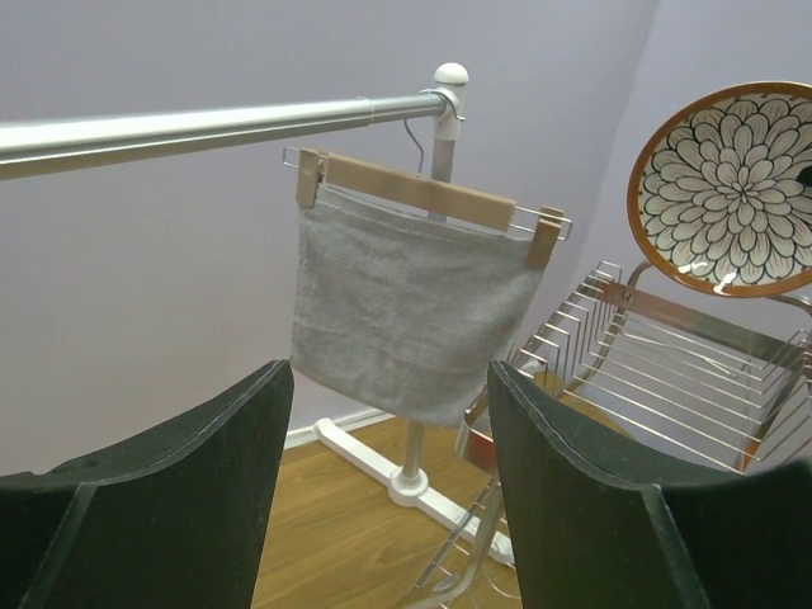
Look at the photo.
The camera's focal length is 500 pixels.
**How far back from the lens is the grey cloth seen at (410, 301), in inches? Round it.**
20 in

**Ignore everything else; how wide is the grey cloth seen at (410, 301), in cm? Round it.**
24 cm

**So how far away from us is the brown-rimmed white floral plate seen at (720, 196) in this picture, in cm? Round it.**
50 cm

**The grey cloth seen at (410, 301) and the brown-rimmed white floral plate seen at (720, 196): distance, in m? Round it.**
0.33 m

